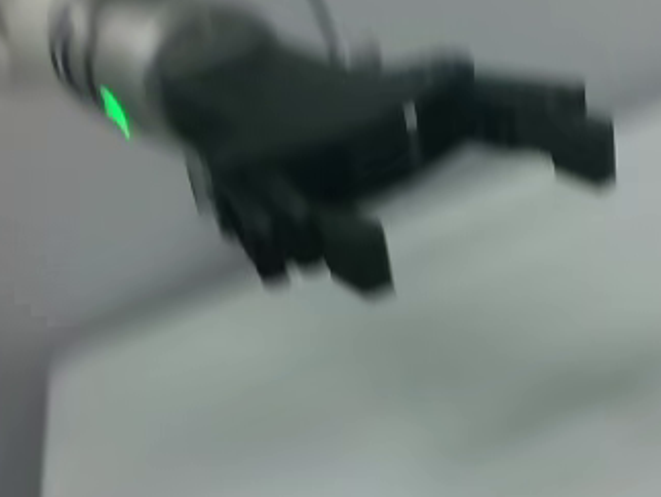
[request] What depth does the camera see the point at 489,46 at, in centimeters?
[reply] Approx. 83.3 cm
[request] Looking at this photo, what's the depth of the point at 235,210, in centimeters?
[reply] Approx. 41.4 cm
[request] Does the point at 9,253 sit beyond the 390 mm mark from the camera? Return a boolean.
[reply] True
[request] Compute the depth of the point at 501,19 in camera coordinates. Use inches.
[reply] Approx. 32.6 in
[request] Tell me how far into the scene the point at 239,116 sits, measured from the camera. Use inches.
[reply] Approx. 16.4 in
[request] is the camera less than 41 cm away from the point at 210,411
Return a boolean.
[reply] False
